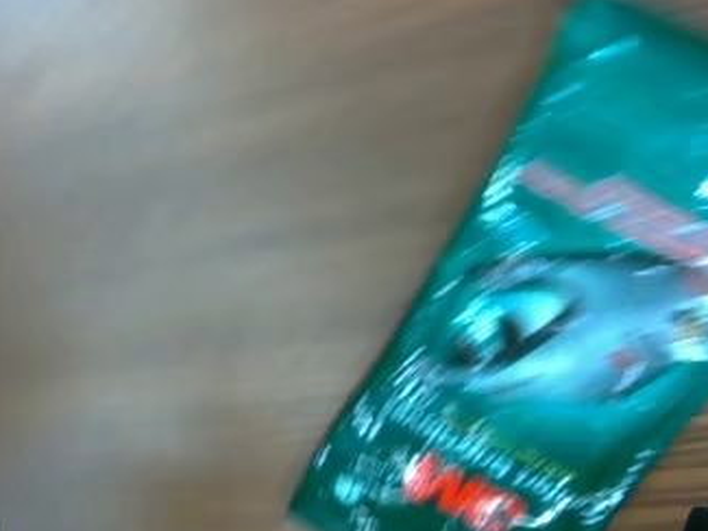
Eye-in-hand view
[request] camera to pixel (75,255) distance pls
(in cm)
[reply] approx. 33.7 centimetres
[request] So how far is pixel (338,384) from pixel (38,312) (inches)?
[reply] approx. 6.3 inches
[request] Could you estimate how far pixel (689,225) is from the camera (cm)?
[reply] approx. 26.1 centimetres
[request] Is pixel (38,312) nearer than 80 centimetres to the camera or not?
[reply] yes
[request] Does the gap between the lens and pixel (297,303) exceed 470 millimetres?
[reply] no
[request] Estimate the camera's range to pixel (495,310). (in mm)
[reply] approx. 293 millimetres
